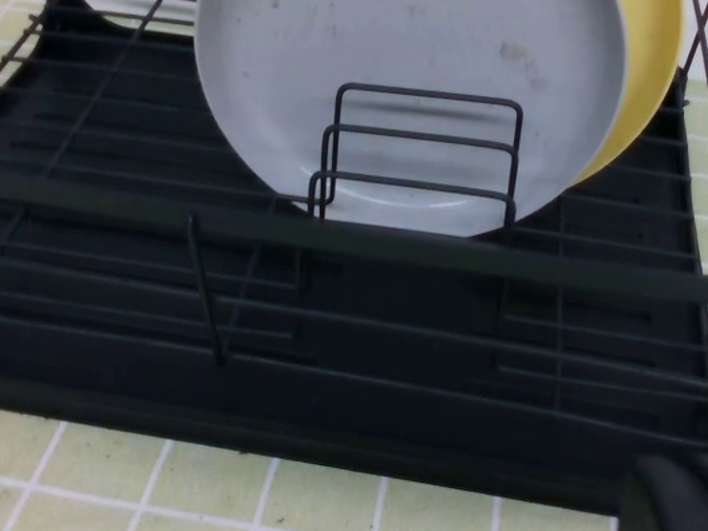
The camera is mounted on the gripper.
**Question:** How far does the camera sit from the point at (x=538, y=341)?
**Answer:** The camera is 37.6 centimetres from the point at (x=538, y=341).

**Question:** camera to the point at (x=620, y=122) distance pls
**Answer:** Around 37.0 centimetres.

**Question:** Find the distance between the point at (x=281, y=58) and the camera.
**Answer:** Depth: 37.0 centimetres.

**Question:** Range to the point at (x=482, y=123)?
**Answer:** I'd estimate 37.5 centimetres.

